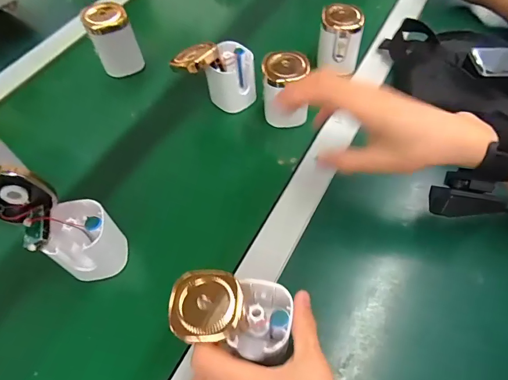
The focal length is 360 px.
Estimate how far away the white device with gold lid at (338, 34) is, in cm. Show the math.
Edges: (346, 4), (336, 71)
Real size ≈ 9.6 cm
Size in the image = √((346 − 336)² + (71 − 4)²) = 68 px
Distance from the camera = focal length × real size ÷ size in the image = 360 × 9.6 ÷ 68 = 50.8 cm
